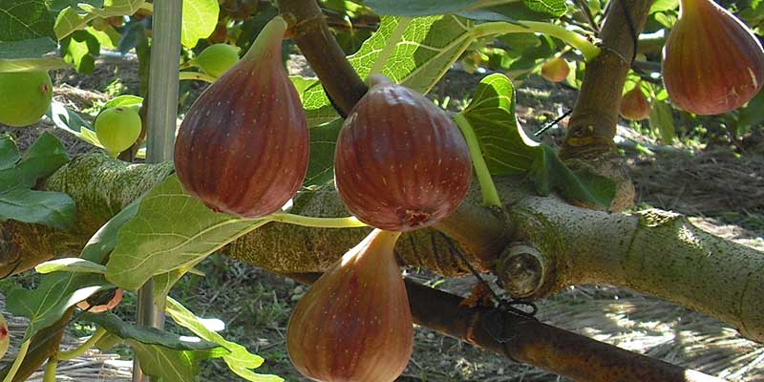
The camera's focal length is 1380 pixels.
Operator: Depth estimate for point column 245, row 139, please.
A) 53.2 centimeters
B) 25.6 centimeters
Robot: A
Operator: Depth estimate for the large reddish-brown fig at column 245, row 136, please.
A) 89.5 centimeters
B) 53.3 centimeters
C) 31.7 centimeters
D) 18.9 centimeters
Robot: B
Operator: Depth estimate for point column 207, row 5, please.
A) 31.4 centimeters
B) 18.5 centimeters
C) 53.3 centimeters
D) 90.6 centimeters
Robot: D
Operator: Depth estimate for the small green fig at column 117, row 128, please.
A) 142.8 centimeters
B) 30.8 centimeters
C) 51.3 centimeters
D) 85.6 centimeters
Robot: D
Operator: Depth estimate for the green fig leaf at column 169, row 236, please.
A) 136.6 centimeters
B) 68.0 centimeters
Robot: B
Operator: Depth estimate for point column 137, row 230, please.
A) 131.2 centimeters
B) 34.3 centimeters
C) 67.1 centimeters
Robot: C
